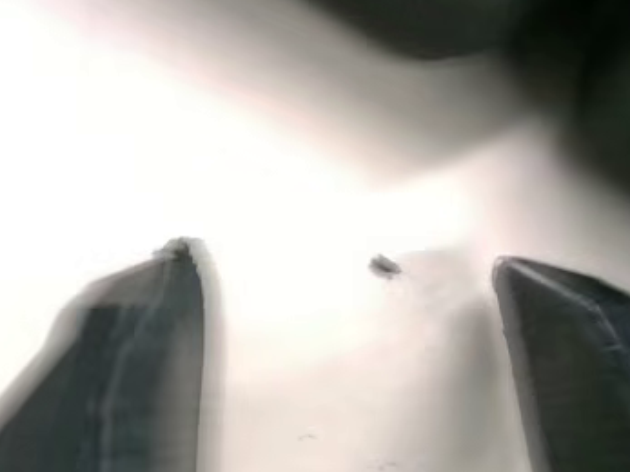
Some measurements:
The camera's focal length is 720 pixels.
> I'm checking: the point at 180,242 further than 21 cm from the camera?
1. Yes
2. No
2. No
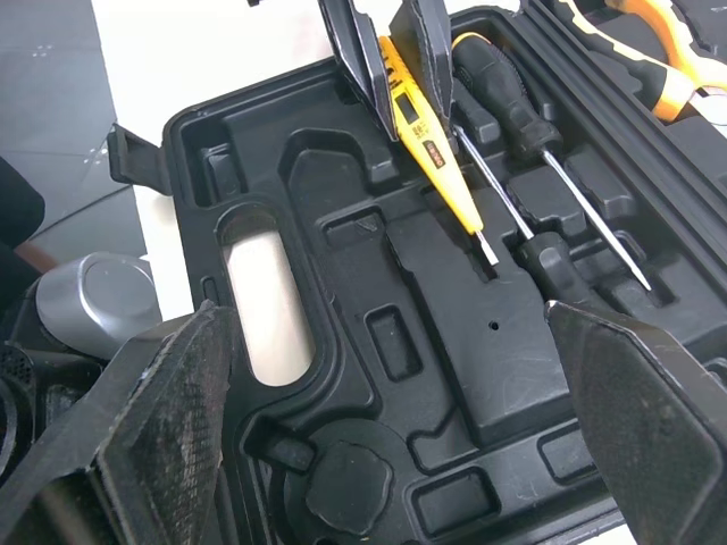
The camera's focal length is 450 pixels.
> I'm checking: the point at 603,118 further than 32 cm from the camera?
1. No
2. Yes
1. No
